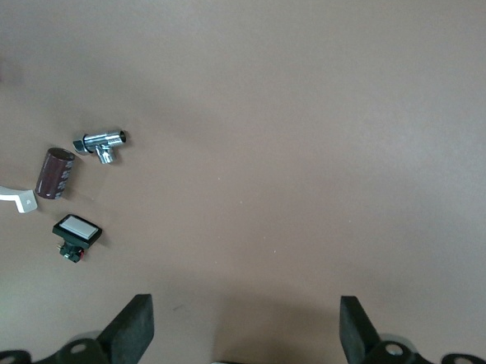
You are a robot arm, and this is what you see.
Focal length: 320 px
To reach the white curved clamp, the hand has to go left.
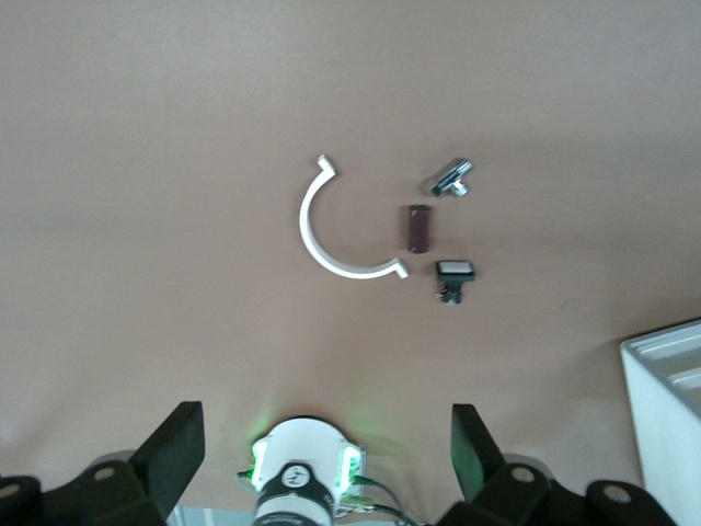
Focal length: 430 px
To reach the white curved clamp, the hand has to go right.
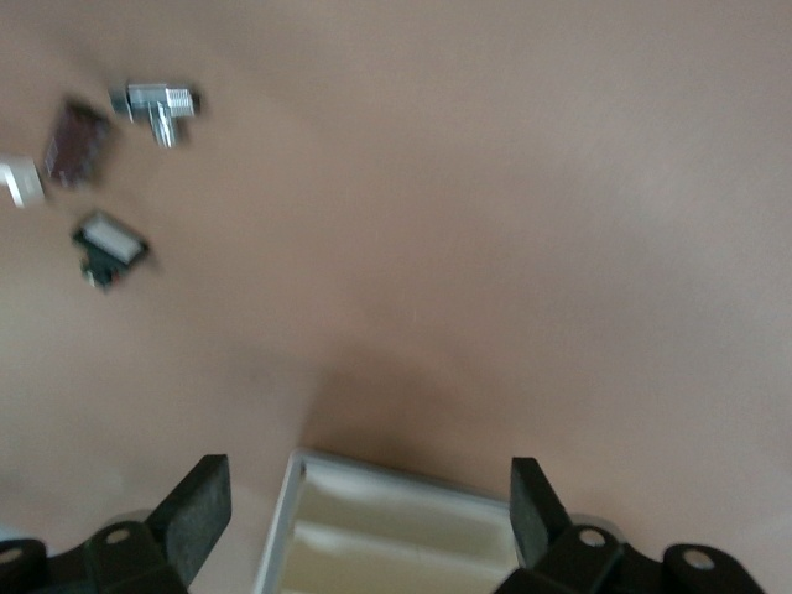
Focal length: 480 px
To reach the white curved clamp, the hand has to go left.
